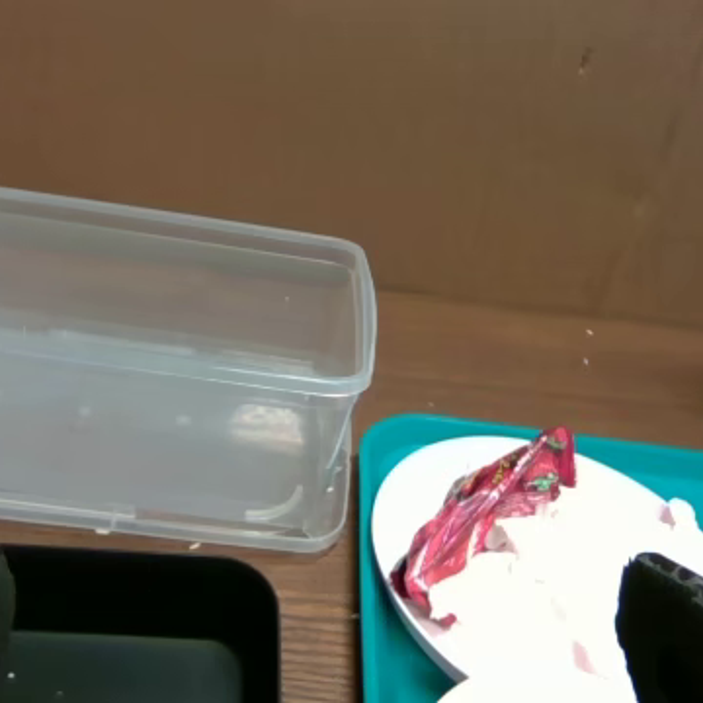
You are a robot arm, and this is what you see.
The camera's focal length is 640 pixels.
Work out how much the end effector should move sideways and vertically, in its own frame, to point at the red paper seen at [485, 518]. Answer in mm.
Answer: right by 81 millimetres and down by 132 millimetres
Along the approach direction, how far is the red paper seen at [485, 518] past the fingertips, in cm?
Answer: 16.8 centimetres
